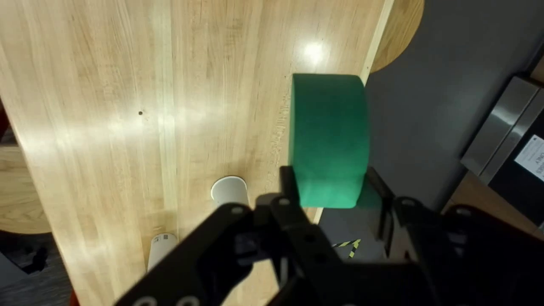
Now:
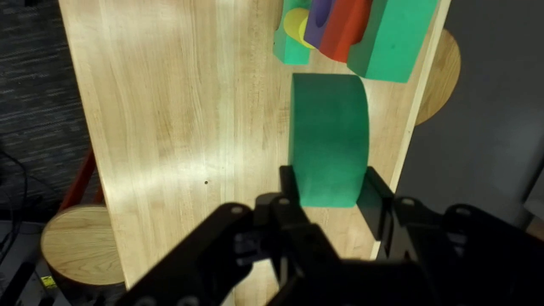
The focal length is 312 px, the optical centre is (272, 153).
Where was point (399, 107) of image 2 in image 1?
[359, 38]
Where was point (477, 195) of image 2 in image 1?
[423, 150]
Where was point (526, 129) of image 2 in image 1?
[472, 89]
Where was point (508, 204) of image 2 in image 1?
[448, 160]
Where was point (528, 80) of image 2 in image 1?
[480, 40]
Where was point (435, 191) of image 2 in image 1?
[386, 145]
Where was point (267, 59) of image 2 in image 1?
out of view
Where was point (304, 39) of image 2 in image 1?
out of view
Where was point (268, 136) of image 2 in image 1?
[213, 61]
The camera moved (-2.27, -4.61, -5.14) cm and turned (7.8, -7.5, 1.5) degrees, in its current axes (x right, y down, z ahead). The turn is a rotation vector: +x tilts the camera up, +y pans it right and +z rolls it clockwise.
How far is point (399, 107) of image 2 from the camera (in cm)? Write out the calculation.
Same point in image 1: (359, 38)
Lens distortion: small
Without the rotation = (359, 38) rotated by (-7.8, 7.5, -1.5) degrees = (398, 78)
Disparity in y = 78 - 107 = -29 px
Pixels from centre = 78 - 153 = -75 px
Depth = (focal length × move down - pixels from centre × move ahead) / disparity = (312 × (-4.61) - (-75) × (-5.14)) / (-29) = (-1438.32 - 385.5) / (-29) = -1823.82 / (-29) = 62.9 cm
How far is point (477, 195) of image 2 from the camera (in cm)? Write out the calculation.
Same point in image 1: (423, 150)
Lens distortion: small
Without the rotation = (423, 150) rotated by (-7.8, 7.5, -1.5) degrees = (479, 189)
Disparity in y = 189 - 195 = -6 px, too small to triangulate
Estimated depth ≈ 246.1 cm
